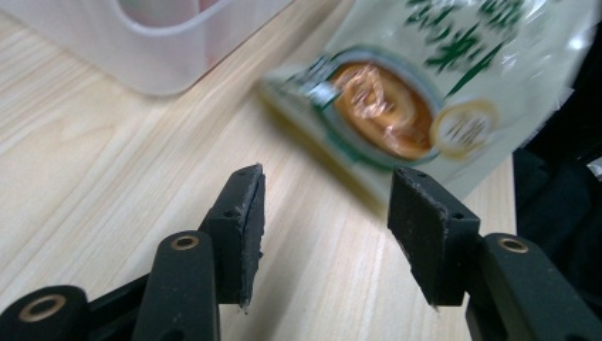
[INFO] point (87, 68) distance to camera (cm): 17.1
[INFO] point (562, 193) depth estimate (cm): 30.8
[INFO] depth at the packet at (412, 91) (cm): 15.1
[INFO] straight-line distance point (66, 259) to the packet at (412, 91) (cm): 17.0
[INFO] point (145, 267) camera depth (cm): 12.9
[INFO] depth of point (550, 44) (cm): 13.7
